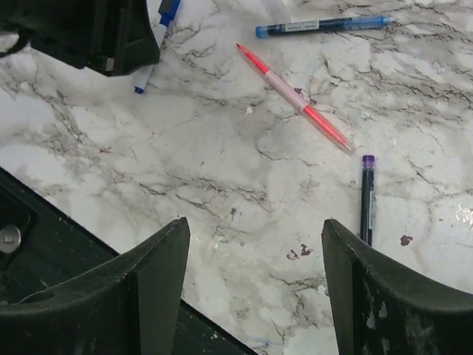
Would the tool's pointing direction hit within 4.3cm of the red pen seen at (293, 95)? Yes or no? No
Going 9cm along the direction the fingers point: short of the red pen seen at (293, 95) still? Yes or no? Yes
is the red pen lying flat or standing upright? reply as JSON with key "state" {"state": "lying flat"}
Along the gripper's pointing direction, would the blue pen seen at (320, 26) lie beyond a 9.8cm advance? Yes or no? Yes
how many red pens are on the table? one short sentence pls There is one red pen on the table.
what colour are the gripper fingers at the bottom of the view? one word Black
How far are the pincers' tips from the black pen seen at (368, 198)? 15.7cm
